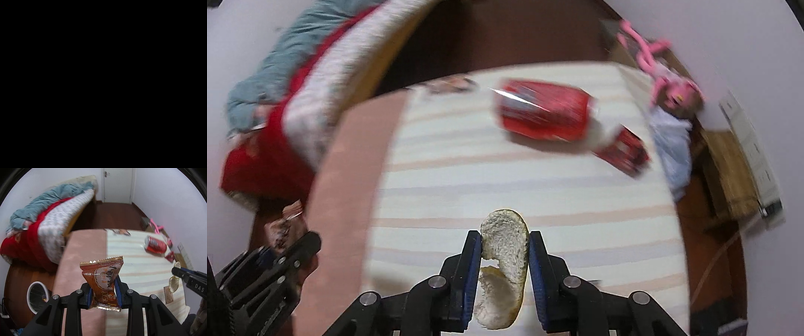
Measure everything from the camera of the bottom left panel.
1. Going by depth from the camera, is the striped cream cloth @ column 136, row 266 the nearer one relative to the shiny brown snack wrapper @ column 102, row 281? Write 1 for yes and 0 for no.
0
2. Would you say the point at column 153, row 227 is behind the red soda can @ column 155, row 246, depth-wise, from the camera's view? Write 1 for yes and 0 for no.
1
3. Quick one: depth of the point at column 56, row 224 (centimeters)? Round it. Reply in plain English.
The z-distance from the camera to the point at column 56, row 224 is 42 cm.
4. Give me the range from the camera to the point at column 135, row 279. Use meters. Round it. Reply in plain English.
The point at column 135, row 279 has a depth from the camera of 0.27 m.
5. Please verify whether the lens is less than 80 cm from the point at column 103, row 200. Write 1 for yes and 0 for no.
0
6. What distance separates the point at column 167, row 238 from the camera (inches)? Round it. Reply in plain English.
In this image, the depth of the point at column 167, row 238 is roughly 28 in.
